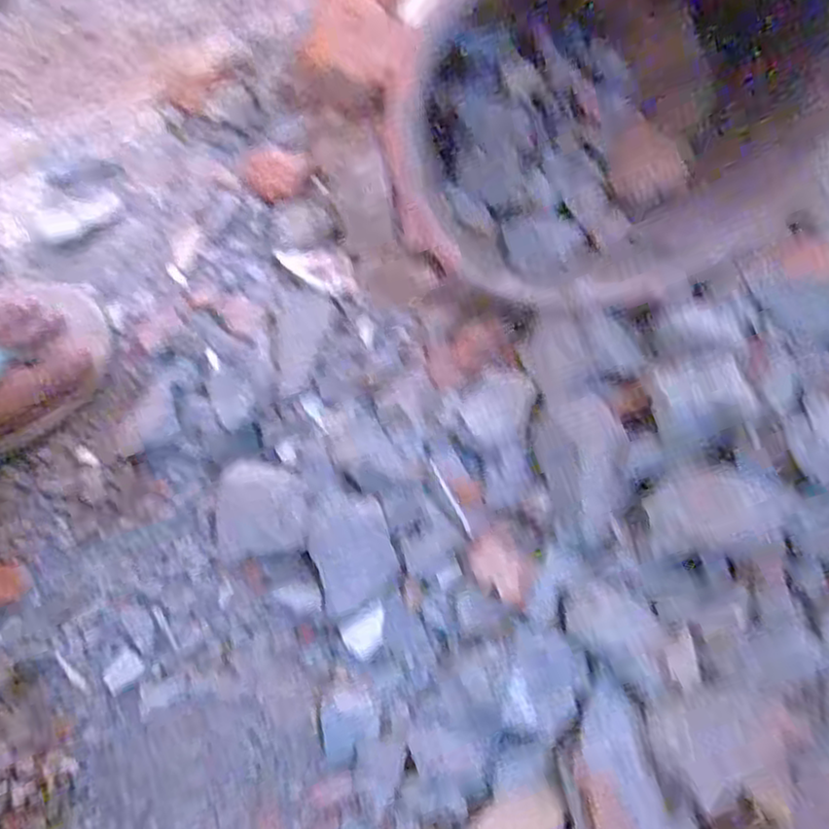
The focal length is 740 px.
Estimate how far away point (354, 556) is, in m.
0.485
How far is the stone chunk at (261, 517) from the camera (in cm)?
50.0
